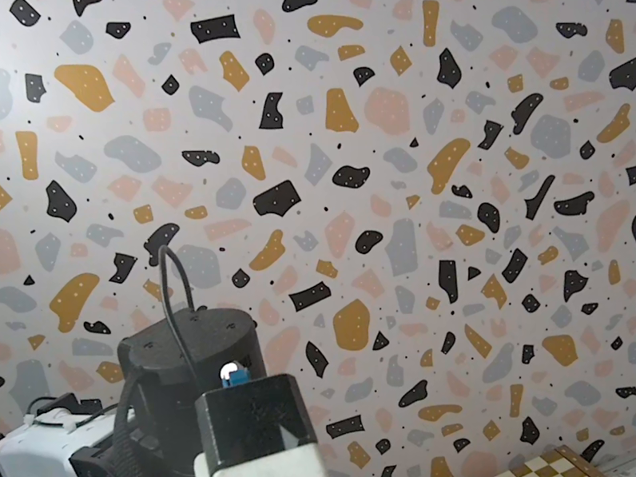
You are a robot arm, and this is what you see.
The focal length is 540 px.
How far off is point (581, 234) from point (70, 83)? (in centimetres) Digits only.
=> 67.9
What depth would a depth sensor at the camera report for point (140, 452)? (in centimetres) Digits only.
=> 23.5
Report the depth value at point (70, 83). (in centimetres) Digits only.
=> 65.3
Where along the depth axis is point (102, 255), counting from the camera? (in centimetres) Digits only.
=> 66.9
